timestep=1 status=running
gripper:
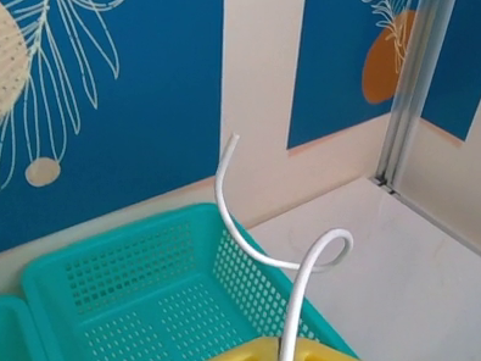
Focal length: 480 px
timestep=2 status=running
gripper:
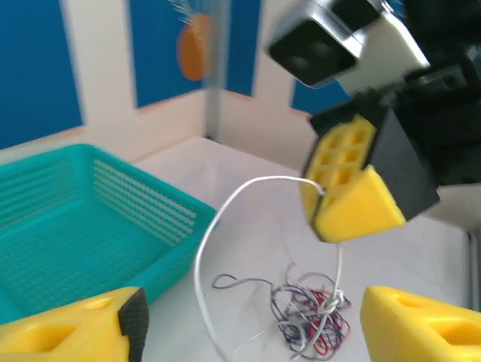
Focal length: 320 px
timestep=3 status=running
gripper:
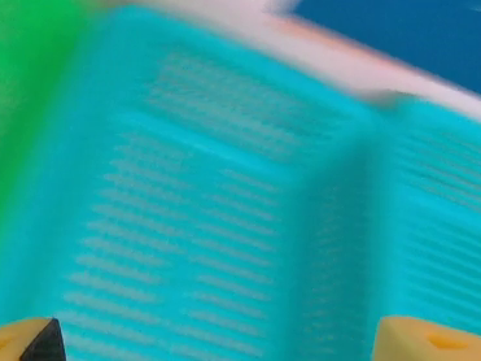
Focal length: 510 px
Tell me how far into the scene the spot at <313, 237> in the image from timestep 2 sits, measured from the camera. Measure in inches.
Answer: ~23.2 inches
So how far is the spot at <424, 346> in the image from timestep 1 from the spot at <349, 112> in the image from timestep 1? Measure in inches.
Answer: ~15.0 inches
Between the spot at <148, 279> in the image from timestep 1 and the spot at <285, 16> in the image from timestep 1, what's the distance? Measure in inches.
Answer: ~15.4 inches
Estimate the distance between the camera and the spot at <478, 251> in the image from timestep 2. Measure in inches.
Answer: ~23.6 inches
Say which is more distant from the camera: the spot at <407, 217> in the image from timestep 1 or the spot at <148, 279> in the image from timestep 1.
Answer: the spot at <407, 217> in the image from timestep 1
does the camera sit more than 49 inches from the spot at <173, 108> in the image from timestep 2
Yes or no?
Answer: no
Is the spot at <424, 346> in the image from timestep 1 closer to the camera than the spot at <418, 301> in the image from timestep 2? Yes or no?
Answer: no
